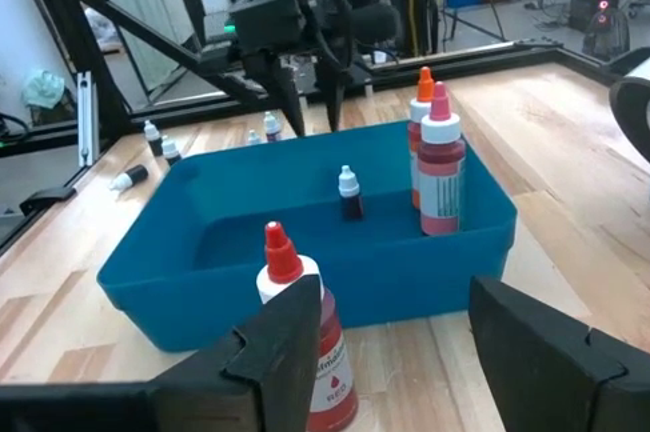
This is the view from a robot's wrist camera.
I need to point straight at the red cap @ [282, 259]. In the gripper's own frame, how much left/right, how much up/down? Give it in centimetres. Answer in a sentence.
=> To line the gripper up with the red cap @ [282, 259] in its own frame, it should move 4 centimetres left and 2 centimetres down.
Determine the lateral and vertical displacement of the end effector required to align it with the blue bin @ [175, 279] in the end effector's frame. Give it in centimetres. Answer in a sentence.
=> The sideways and vertical offset from the gripper's axis to the blue bin @ [175, 279] is 11 centimetres left and 6 centimetres down.
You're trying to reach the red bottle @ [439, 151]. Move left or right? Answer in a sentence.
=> In this image, the red bottle @ [439, 151] sits on the gripper's right.
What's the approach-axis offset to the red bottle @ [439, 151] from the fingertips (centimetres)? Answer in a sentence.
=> Looking down the gripper's axis, the fingertips are behind the red bottle @ [439, 151] by 21 centimetres.
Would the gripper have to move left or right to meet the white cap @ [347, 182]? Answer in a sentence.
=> With respect to the fingers, the white cap @ [347, 182] is located on the left.
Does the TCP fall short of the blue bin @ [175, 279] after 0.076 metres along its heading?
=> Yes.
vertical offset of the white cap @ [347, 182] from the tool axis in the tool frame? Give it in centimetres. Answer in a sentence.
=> The up/down move of the end effector in its own frame that lines it up with the white cap @ [347, 182] is 5 centimetres down.
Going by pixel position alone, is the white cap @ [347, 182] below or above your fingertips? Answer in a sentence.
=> The white cap @ [347, 182] appears above the fingertips in the 2D image.
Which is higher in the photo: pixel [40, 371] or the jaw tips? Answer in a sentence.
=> In the photo, the jaw tips appear higher than pixel [40, 371].
